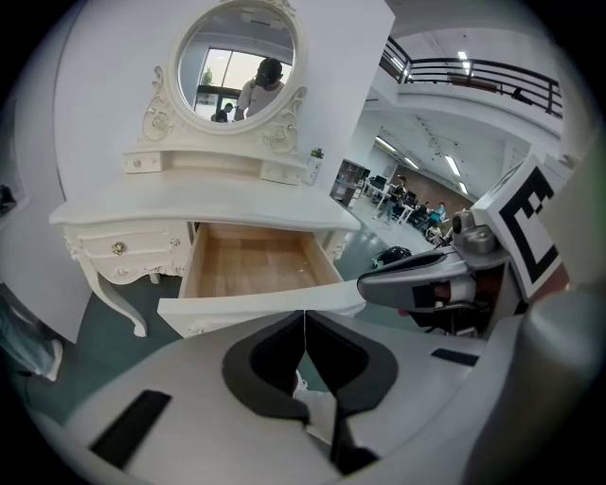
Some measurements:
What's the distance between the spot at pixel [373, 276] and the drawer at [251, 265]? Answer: About 30.6 cm.
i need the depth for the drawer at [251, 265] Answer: About 35.7 cm.
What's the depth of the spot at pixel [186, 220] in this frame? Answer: About 25.3 cm.
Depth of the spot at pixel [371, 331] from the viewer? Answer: About 6.3 cm.
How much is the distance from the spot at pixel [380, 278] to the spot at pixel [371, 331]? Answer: About 6.5 cm.
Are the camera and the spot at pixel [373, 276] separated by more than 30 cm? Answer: No.
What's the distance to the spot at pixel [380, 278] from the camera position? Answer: About 11.8 cm.
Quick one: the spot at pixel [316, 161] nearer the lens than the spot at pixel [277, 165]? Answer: No.
